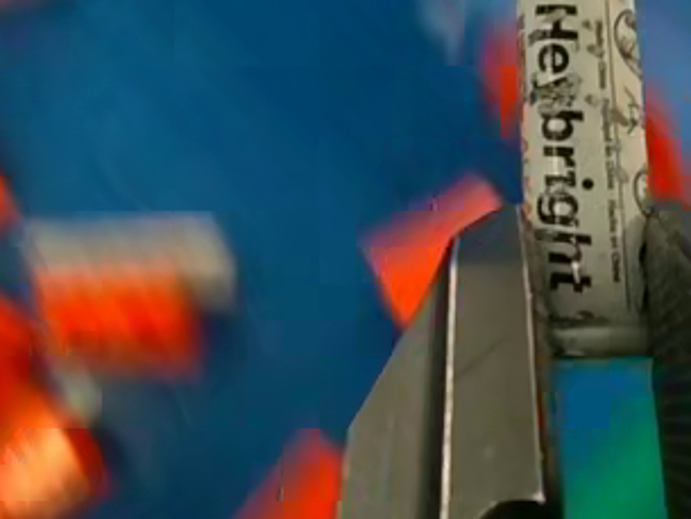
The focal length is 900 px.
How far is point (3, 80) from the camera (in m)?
0.23
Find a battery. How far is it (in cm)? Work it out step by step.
Location: (583, 96)
Edge pixels: (521, 146), (643, 141)
Apparent size = √((643 − 521)² + (146 − 141)²) = 122 px
Actual size ≈ 1.4 cm
Distance = focal length × actual size / apparent size = 900 × 1.4 / 122 = 10.3 cm
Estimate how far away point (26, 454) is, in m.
0.19
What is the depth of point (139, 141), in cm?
22.4
